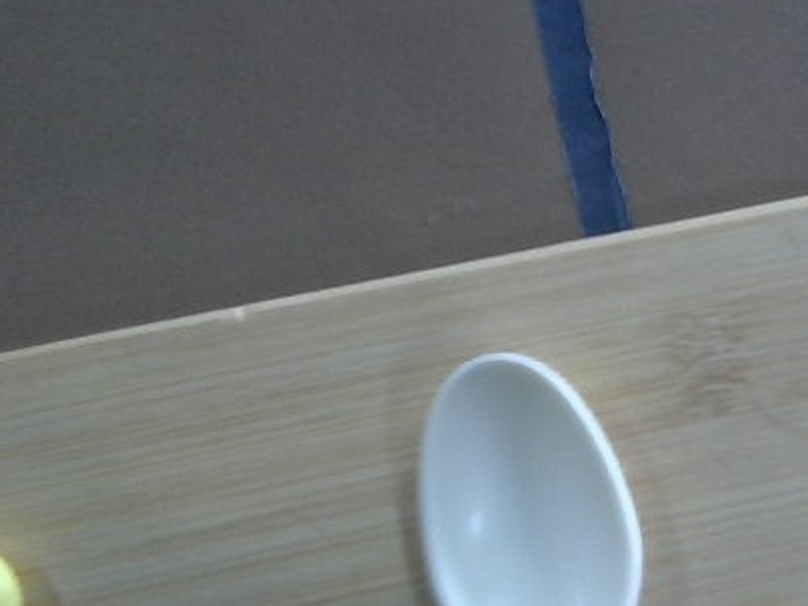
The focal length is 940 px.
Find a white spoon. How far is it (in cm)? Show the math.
Location: (532, 538)
Opposite edges: (425, 561), (643, 561)
Apparent span = 643 - 425 = 218 px
Real span ≈ 3.6 cm
Depth = focal length * real span / apparent span = 940 * 3.6 / 218 = 15.5 cm
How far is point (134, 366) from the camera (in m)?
0.17
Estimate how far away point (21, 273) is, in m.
0.17
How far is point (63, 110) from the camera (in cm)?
18.0
